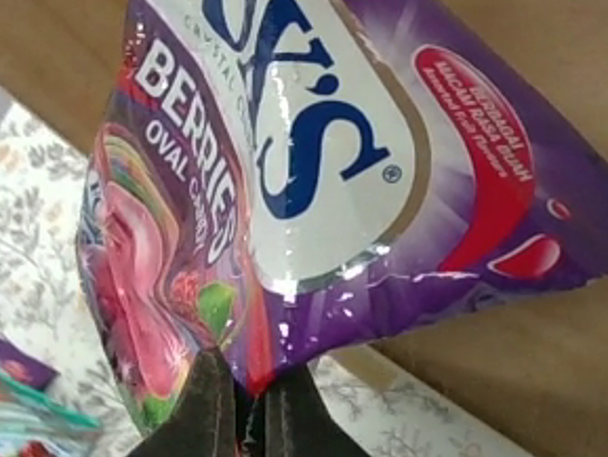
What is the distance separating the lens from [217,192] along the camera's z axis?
5.60 inches

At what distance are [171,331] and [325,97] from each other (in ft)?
0.190

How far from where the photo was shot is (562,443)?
0.499 feet

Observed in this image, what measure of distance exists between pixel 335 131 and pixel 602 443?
7.6cm

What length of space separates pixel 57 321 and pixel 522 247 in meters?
0.508

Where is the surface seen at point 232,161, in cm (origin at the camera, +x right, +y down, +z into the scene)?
(-1.2, -1.1, 13.8)

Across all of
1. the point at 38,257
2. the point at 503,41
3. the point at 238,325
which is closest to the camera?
the point at 238,325

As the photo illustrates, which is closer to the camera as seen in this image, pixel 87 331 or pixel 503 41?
pixel 503 41

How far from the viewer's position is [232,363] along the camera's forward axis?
0.130m

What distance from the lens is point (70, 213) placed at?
24.79 inches

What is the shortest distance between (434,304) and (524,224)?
17mm

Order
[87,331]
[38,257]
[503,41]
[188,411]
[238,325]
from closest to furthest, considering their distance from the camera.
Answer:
[188,411] < [238,325] < [503,41] < [87,331] < [38,257]

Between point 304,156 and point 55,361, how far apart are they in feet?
1.559

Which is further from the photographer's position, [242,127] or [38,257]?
[38,257]

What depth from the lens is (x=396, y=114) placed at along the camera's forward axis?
123 mm

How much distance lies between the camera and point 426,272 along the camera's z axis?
116mm

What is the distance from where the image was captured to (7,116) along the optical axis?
0.755 metres

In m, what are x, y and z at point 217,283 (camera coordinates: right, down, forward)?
(-0.015, 0.009, 0.139)

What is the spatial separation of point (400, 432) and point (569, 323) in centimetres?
25.5

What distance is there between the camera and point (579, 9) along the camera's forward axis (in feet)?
0.662

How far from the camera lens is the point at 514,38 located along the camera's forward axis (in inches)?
8.14

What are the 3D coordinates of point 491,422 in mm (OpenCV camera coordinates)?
(36, 38, 162)

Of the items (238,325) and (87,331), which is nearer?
(238,325)
